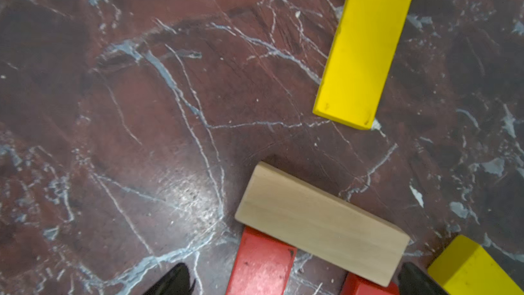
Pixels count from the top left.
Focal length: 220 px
Q1. What's the sideways correction so the jaws line up with the small painted red block seen at column 265, row 256? Answer in inches.
A1. 0.6 inches to the left

Q2. Estimate how far from the lens the small painted red block seen at column 265, row 256 is. Answer in inches.
A2. about 4.5 inches

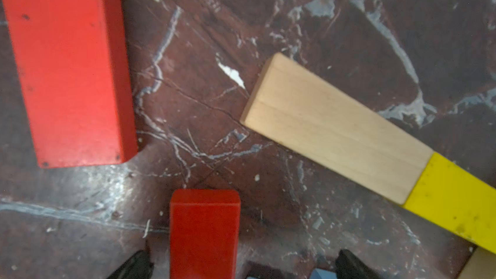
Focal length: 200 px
Q3. What's the sideways correction so the jaws line up with the small painted red block seen at column 204, row 210? Answer in inches.
A3. 0.6 inches to the left

Q4. Estimate how far from the lens the yellow bar seen at column 450, row 197 is. Answer in inches.
A4. about 4.0 inches

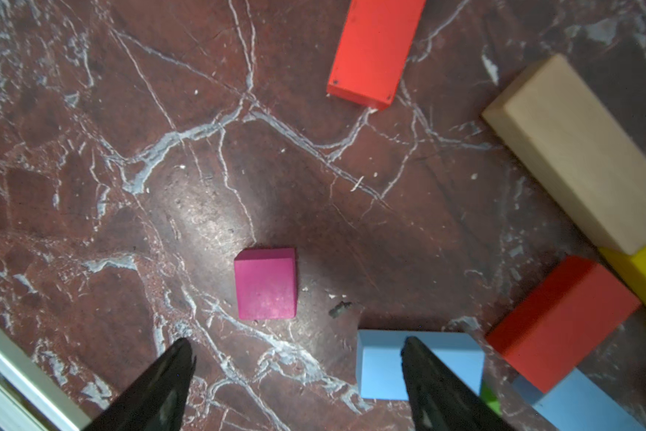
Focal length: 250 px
Q5. What's the sideways correction so the jaws line up with the small painted red block seen at column 580, row 303? Answer in inches.
A5. 5.3 inches to the right

Q6. Estimate how far from the lens the magenta cube is. Answer in inches.
A6. about 4.8 inches

